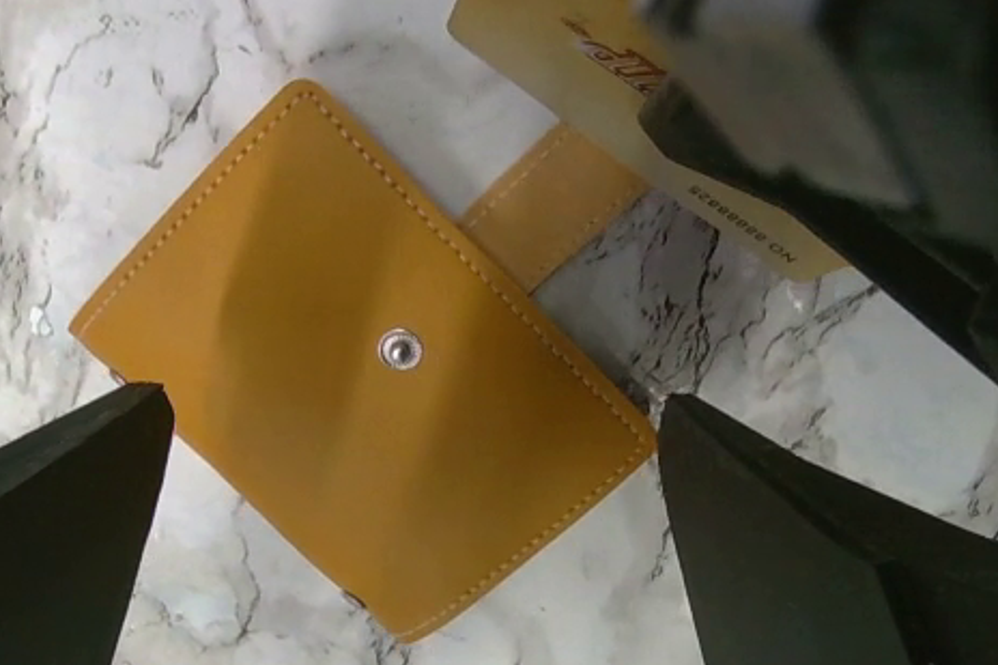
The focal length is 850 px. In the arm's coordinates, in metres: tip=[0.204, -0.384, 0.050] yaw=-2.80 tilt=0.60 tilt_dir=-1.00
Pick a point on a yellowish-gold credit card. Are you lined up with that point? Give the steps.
Yellowish-gold credit card: at (543, 9)
Where the gripper would land if lowered vertically: (430, 364)
Error right in the picture ~ 0.023 m
Error up in the picture ~ 0.068 m
Picture right, in the arm's axes = (cos(yaw), sin(yaw)) = (cos(-2.80), sin(-2.80)) = (-0.942, -0.335)
Picture up, in the arm's axes = (-sin(yaw), cos(yaw)) = (0.335, -0.942)
Move = error right * picture right + error up * picture up = 0.023 * (-0.942, -0.335) + 0.068 * (0.335, -0.942) = (0.001, -0.072) m
Target = tip + move = (0.204, -0.384) + (0.001, -0.072) = (0.205, -0.456) m
Distance to move = sqrt(0.001**2 + (-0.072)**2) = 0.072 m
Lined up (within 0.02 m)? 0.072 >= 0.02, so no
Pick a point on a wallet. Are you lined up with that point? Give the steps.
Wallet: at (355, 364)
Where the gripper would land if lowered vertically: (430, 364)
Error right in the picture ~ -0.015 m
Error up in the picture ~ -0.001 m
Picture right, in the arm's axes = (cos(yaw), sin(yaw)) = (cos(-2.80), sin(-2.80)) = (-0.942, -0.335)
Picture up, in the arm's axes = (-sin(yaw), cos(yaw)) = (0.335, -0.942)
Move = error right * picture right + error up * picture up = -0.015 * (-0.942, -0.335) + (-0.001) * (0.335, -0.942) = (0.014, 0.006) m
Target = tip + move = (0.204, -0.384) + (0.014, 0.006) = (0.218, -0.378) m
Distance to move = sqrt(0.014**2 + 0.006**2) = 0.015 m
Lined up (within 0.02 m)? 0.015 < 0.02, so yes
